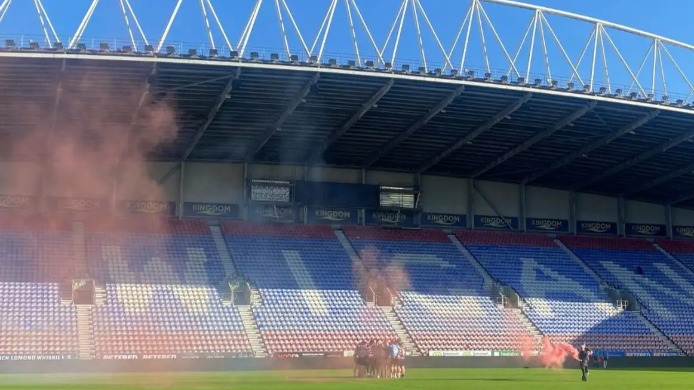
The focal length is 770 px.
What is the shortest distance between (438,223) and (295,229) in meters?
9.77

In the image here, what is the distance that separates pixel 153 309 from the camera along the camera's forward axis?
36.6 metres

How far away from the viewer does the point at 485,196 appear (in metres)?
51.3

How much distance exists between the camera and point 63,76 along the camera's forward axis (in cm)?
3242

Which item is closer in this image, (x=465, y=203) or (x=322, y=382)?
(x=322, y=382)

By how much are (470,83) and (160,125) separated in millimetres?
15571

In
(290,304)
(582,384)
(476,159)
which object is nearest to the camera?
(582,384)

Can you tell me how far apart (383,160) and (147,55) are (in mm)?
18738

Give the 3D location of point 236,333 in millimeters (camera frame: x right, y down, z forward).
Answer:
(-5146, 6442, 35836)

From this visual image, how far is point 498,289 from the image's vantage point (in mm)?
44556

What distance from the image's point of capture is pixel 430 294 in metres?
42.7

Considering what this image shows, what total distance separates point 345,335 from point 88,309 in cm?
1207

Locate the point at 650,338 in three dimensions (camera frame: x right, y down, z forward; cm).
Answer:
(1669, 787, 4184)

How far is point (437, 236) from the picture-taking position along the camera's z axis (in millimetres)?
49164

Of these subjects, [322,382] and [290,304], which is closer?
[322,382]

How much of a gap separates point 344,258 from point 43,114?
1815 cm

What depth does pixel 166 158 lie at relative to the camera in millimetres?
44136

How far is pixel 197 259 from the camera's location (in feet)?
136

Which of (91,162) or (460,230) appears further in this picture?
(460,230)

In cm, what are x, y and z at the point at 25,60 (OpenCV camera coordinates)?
(-1281, -537, 3073)

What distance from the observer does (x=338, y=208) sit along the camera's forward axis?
1901 inches

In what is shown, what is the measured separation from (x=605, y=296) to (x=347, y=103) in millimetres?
21049

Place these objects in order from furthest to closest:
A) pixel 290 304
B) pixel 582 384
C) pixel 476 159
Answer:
pixel 476 159 → pixel 290 304 → pixel 582 384
